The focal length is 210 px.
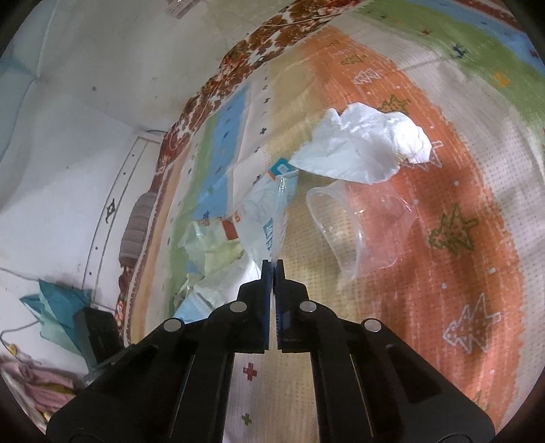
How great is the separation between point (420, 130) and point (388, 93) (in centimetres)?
7.9

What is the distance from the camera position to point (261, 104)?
0.40m

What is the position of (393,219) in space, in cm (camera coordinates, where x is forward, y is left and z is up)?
(13.9, -9.3, -0.3)

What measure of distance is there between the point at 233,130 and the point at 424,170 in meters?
0.42

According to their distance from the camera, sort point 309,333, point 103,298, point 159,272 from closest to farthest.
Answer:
point 309,333 < point 159,272 < point 103,298

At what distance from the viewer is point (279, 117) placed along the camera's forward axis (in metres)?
0.32

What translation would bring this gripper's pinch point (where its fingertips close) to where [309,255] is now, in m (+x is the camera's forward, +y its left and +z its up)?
(0.054, -0.034, 0.001)

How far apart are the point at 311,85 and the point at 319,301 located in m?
0.31

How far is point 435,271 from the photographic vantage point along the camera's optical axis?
4.05 inches

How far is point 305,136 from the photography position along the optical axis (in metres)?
0.24

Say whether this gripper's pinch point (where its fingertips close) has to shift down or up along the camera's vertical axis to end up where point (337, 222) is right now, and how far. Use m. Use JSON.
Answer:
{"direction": "up", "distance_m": 0.031}

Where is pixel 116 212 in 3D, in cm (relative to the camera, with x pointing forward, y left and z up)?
(98.2, 89.5, 1.8)

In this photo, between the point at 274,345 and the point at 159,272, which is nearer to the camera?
the point at 274,345

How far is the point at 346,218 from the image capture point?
168 millimetres

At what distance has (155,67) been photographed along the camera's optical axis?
80.1 cm

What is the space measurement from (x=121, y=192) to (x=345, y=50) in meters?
1.30

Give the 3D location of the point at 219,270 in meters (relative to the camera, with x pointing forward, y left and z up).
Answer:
(0.233, 0.058, -0.063)

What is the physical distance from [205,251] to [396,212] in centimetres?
20.7

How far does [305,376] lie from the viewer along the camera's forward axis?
13.1cm

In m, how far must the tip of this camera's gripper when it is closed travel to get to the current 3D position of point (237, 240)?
0.12

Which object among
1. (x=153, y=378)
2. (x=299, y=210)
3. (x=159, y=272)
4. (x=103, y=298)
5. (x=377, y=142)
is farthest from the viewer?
(x=103, y=298)

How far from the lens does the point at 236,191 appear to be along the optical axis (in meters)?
0.32

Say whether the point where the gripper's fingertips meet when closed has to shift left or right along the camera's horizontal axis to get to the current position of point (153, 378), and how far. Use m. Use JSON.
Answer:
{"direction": "left", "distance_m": 0.036}

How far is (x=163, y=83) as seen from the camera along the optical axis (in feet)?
2.98

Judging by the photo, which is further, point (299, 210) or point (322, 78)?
point (322, 78)

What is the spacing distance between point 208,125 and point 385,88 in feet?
2.04

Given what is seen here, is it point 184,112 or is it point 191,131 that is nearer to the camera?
point 191,131
